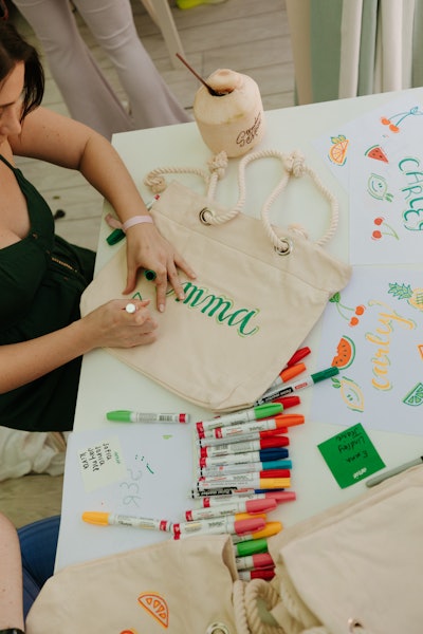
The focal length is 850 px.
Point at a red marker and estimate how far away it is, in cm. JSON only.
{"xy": [231, 509], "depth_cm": 109.6}
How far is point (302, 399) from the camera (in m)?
1.16
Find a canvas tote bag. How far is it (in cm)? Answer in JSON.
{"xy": [228, 290], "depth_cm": 125.0}
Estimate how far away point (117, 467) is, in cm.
116.5
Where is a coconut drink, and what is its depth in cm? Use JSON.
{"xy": [230, 113], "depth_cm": 131.0}
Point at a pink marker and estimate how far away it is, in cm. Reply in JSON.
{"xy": [249, 497], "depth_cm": 110.5}
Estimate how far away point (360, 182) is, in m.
1.31
